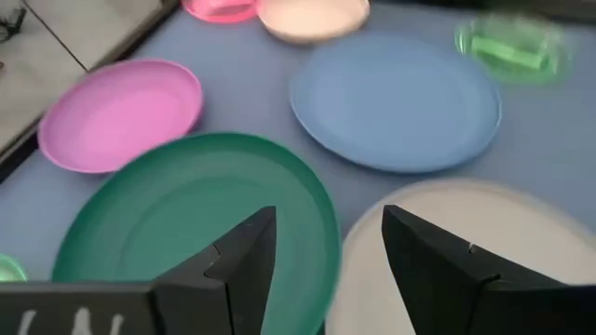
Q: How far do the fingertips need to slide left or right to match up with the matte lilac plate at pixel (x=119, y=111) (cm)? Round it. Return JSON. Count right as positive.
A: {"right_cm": -26}
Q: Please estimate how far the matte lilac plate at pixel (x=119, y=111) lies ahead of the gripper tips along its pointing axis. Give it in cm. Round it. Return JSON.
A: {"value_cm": 31}
